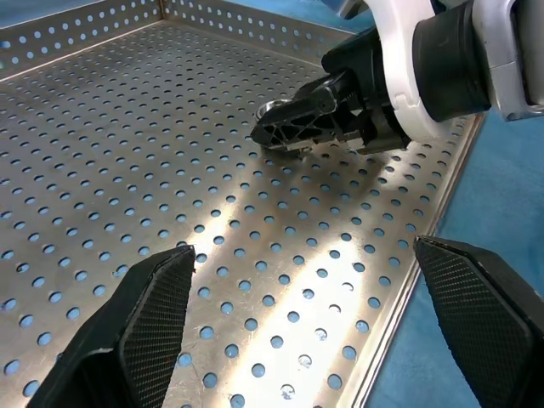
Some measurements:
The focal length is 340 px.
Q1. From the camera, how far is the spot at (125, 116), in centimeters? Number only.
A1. 28.3

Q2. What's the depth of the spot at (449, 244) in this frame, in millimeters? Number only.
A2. 88

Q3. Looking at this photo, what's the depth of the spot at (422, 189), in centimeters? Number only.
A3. 23.5

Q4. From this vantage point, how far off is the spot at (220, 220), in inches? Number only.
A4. 8.4

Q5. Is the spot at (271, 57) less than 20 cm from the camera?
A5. No

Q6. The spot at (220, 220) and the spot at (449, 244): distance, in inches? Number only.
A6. 5.8

